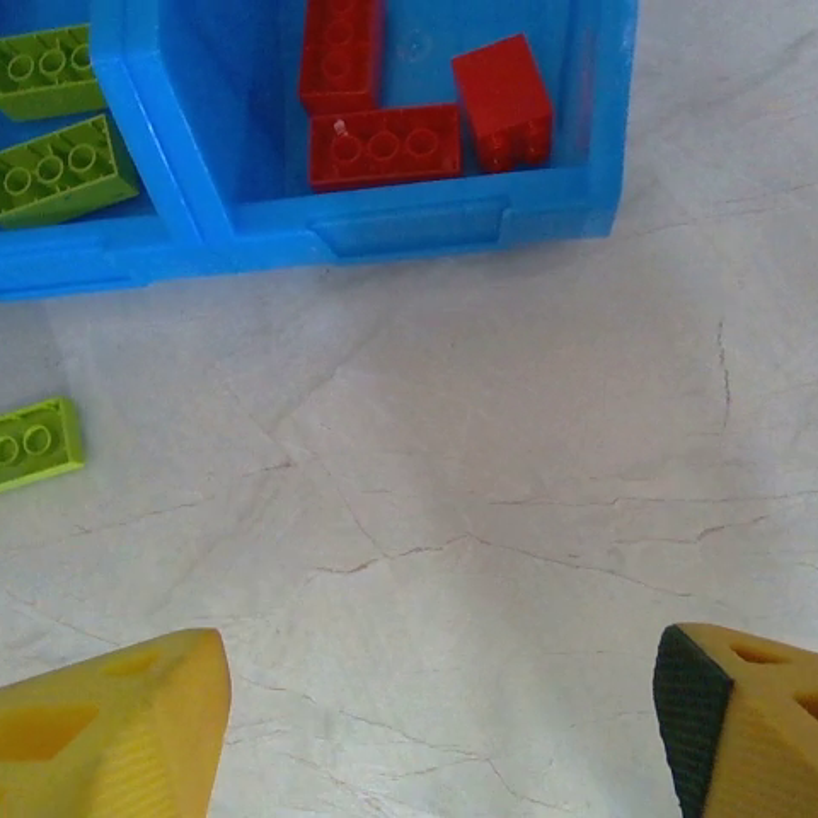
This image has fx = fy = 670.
If the robot picked up the loose green brick at (9, 449) and carried it over to the red bricks, would it move up or down in the image?
Options: up | down
Answer: up
relative to the loose green brick at (9, 449), is the red bricks left or right in the picture?
Options: left | right
Answer: right
